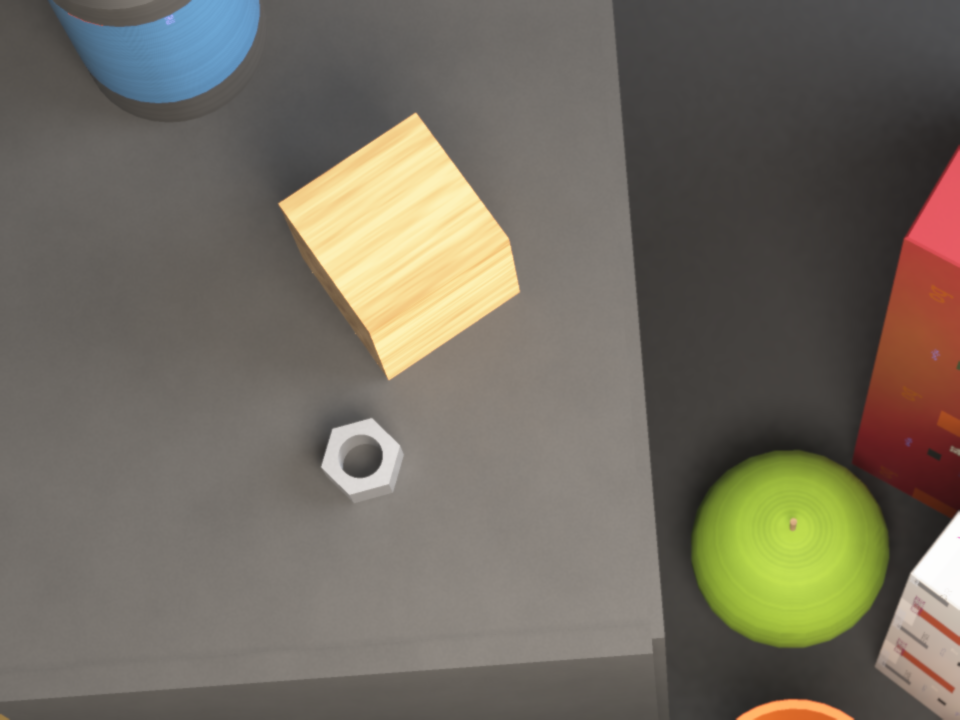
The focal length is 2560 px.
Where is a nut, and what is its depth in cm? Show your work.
Pixel: (356, 438)
Edges: (332, 430), (392, 490)
Size in the image = √((392 − 332)² + (490 − 430)²) = 85 px
Physical size ≈ 2.3 cm
Depth = focal length × physical size ÷ size in the image = 2560 × 2.3 ÷ 85 = 69.3 cm
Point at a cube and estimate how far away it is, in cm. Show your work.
Pixel: (402, 245)
Edges: (329, 295), (476, 195)
Size in the image = √((476 − 329)² + (295 − 195)²) = 178 px
Physical size ≈ 5.0 cm
Depth = focal length × physical size ÷ size in the image = 2560 × 5.0 ÷ 178 = 71.9 cm
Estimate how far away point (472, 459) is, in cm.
70.6
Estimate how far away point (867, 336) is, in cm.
104.6
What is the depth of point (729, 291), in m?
1.056
